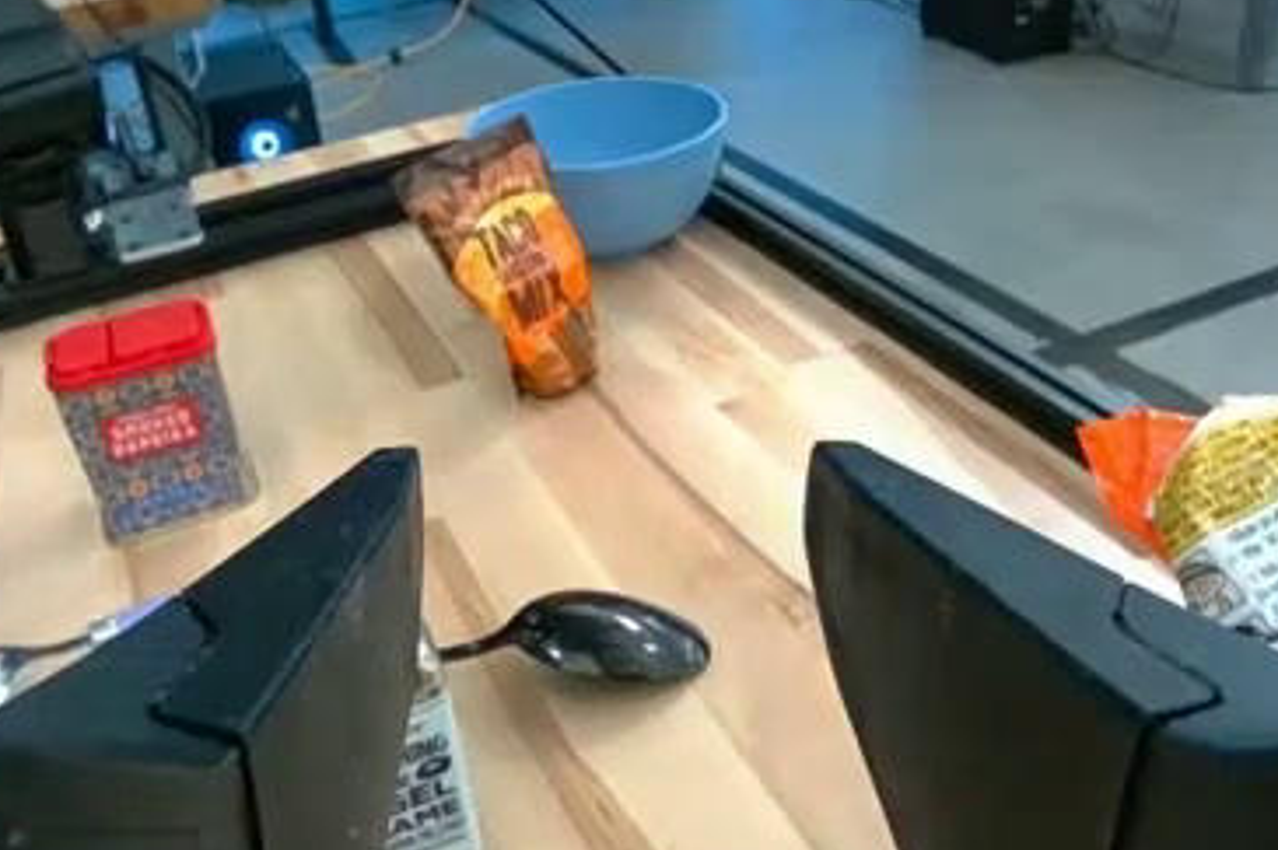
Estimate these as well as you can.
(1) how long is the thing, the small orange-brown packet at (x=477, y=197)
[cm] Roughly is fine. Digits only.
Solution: 12
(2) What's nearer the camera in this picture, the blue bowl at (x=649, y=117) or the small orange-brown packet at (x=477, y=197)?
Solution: small orange-brown packet
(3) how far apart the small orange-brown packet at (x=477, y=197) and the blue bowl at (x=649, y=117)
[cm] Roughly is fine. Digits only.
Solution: 22
